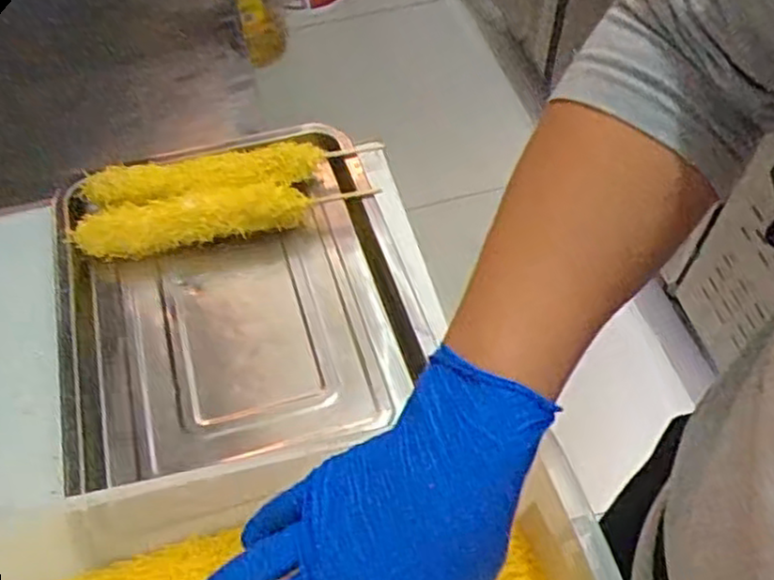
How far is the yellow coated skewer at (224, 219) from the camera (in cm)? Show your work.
Edges: (69, 242), (380, 191)
True span: about 25.3 cm
Apparent span = sqrt((380 - 69)^2 + (242 - 191)^2) = 315 px
Focal length: about 720 px
Distance from the camera = focal length * true span / apparent span = 720 * 25.3 / 315 = 57.8 cm
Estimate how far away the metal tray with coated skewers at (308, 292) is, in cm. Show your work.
Edges: (58, 361), (418, 287)
True span: about 27.8 cm
Apparent span = sqrt((418 - 58)^2 + (361 - 287)^2) = 368 px
Distance from the camera = focal length * true span / apparent span = 720 * 27.8 / 368 = 54.4 cm
